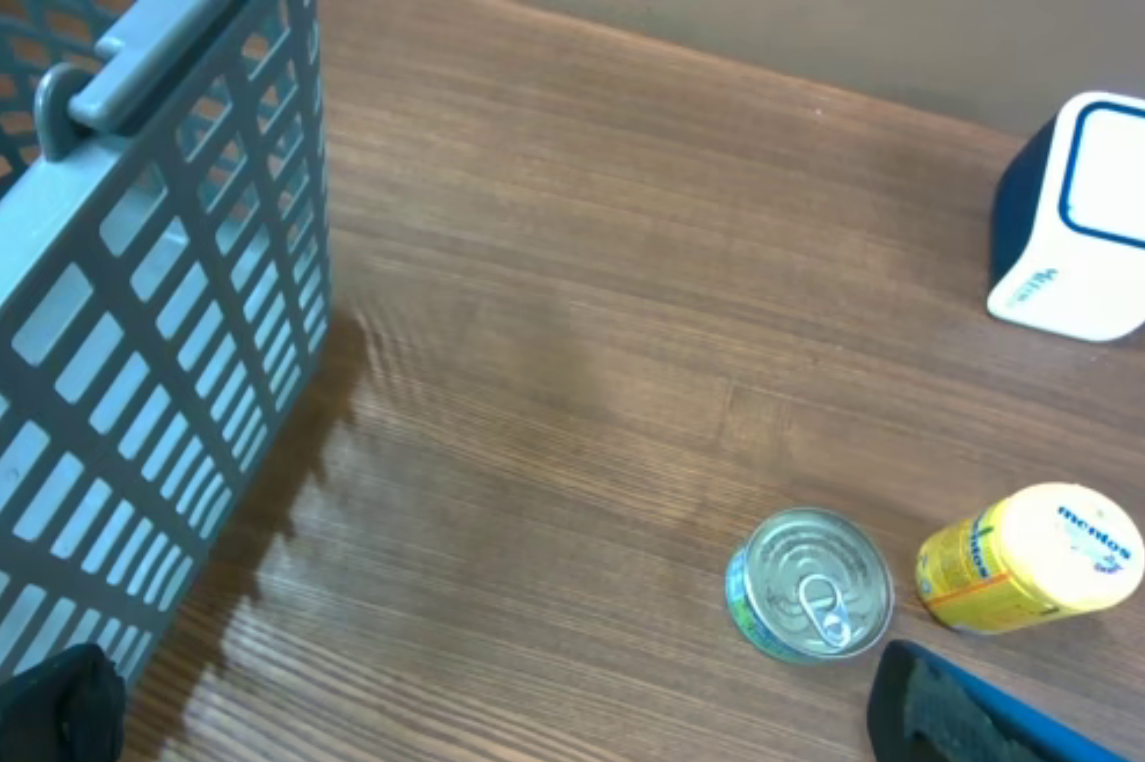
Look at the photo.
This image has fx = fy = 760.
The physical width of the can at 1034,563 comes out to 5.8 cm.
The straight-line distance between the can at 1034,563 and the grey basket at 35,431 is 38.2 cm.
